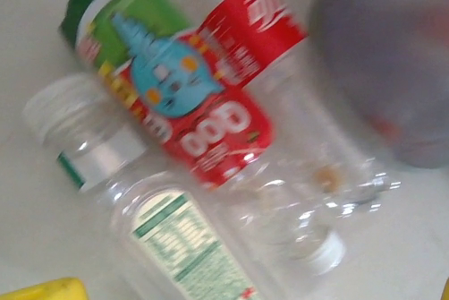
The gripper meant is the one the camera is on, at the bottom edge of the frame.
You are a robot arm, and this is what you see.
Operator question: is the green label @ [174, 234] on the right of the gripper? Write 1 for yes and 0 for no.
Answer:
0
Determine the axial distance between the fingertips and the green label @ [174, 234]. Reply in plain English.
Answer:
Approx. 65 mm.
